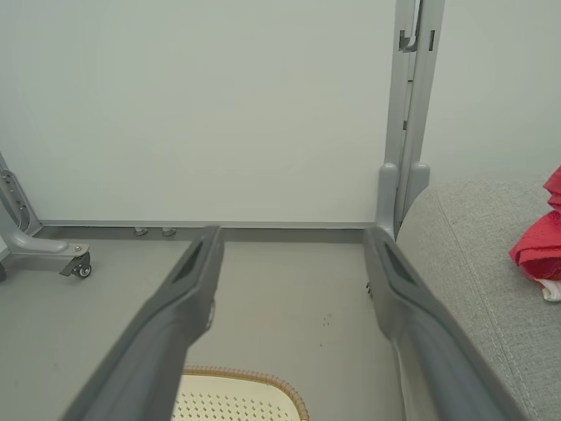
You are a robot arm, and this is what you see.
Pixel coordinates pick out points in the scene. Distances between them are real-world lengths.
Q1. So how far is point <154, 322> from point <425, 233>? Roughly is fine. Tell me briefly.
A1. Around 17 inches.

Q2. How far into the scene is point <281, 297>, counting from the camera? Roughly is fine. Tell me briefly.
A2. Roughly 30 inches.

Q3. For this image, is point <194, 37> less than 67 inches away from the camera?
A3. Yes

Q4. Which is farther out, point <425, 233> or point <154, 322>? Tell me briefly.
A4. Point <425, 233>, by depth.

